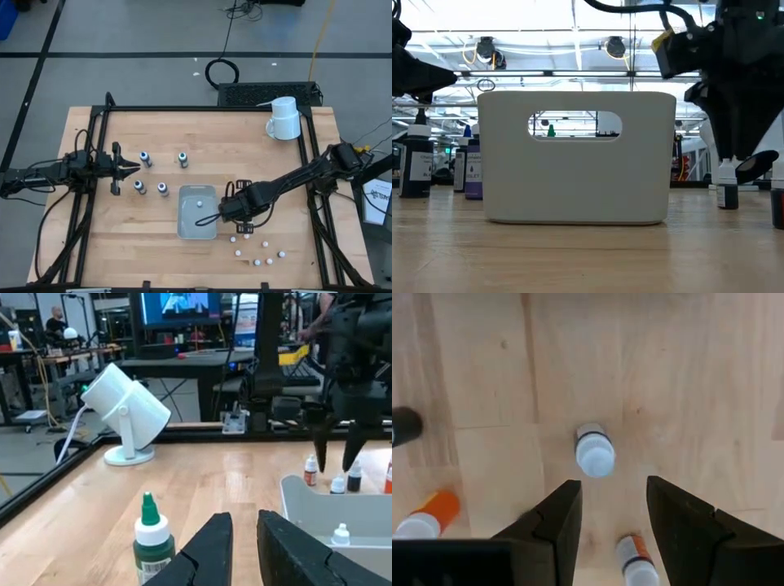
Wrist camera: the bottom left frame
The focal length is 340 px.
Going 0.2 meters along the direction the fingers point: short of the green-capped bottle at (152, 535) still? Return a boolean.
False
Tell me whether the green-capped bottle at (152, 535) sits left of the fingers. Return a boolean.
True
